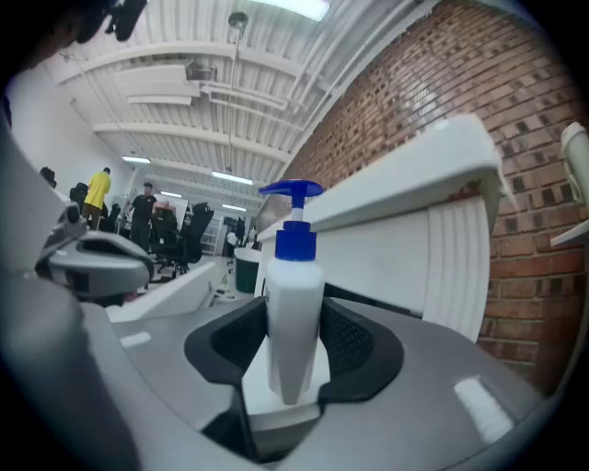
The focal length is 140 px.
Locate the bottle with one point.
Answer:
(294, 313)

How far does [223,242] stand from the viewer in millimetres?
3963
